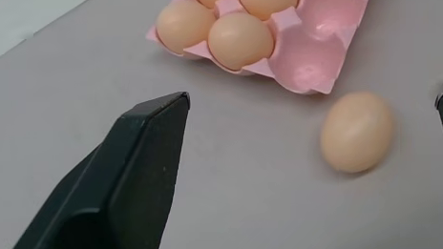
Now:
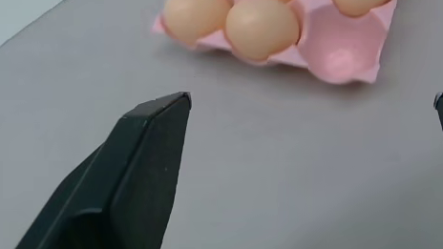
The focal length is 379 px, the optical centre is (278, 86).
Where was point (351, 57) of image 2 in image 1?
[318, 72]
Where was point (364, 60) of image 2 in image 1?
[327, 75]
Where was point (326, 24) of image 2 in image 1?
[298, 41]
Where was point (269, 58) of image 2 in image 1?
[243, 68]
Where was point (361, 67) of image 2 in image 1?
[323, 80]
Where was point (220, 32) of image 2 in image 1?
[203, 43]
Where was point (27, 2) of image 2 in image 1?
[39, 7]
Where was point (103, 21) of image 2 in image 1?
[105, 28]
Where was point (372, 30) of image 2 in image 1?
[335, 49]
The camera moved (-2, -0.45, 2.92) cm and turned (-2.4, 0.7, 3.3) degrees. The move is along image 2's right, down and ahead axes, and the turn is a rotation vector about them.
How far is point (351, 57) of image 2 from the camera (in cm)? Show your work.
In image 1: (318, 72)
Lens distortion: small
Without the rotation = (318, 72) rotated by (2.4, -0.7, -3.3) degrees = (312, 54)
Disparity in x = 312 - 351 = -39 px
Pixels from centre = 312 - 278 = 34 px
Depth = (focal length * move right - pixels from centre * move ahead) / disparity = (379 * (-2) - 34 * 2.92) / (-39) = (-758 - 99.28) / (-39) = -857.28 / (-39) = 22.0 cm
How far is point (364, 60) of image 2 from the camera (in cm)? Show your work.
In image 1: (327, 75)
Lens distortion: small
Without the rotation = (327, 75) rotated by (2.4, -0.7, -3.3) degrees = (321, 56)
Disparity in x = 321 - 364 = -43 px
Pixels from centre = 321 - 278 = 43 px
Depth = (focal length * move right - pixels from centre * move ahead) / disparity = (379 * (-2) - 43 * 2.92) / (-43) = (-758 - 125.56) / (-43) = -883.56 / (-43) = 20.5 cm
